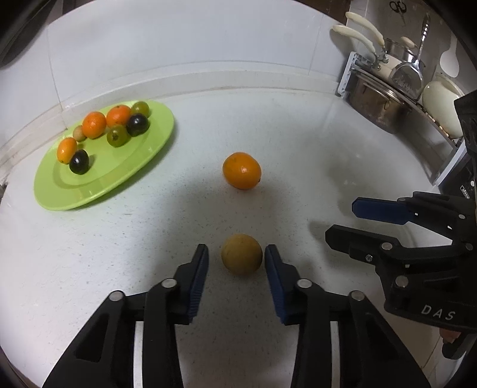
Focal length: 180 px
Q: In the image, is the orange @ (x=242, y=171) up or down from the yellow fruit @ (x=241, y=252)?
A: Up.
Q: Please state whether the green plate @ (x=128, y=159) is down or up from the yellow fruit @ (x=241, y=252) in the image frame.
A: Up.
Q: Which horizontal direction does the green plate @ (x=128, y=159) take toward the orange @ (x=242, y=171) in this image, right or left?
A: Right.
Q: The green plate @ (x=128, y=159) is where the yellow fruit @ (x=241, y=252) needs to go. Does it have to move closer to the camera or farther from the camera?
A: Farther.
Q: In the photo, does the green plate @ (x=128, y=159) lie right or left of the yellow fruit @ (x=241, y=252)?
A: Left.
